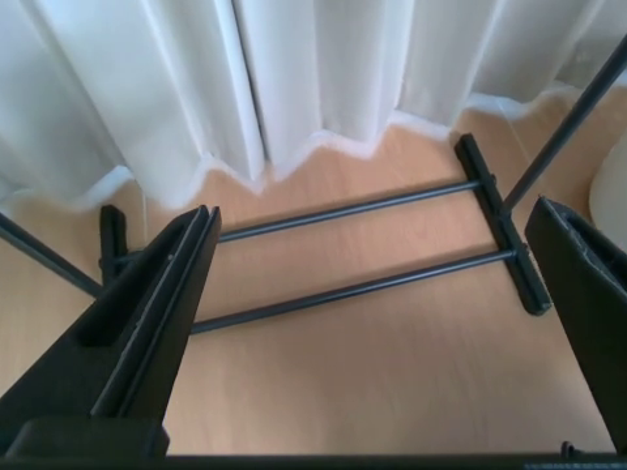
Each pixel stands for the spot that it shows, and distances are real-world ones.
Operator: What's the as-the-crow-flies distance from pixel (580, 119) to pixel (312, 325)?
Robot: About 21.2 in.
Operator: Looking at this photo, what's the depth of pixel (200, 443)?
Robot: About 27.7 in.
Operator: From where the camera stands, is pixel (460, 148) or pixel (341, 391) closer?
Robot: Pixel (341, 391).
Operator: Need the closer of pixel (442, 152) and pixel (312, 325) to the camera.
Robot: Pixel (312, 325).
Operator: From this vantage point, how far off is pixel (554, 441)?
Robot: About 26.4 in.
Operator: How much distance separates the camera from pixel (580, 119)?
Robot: About 21.4 in.
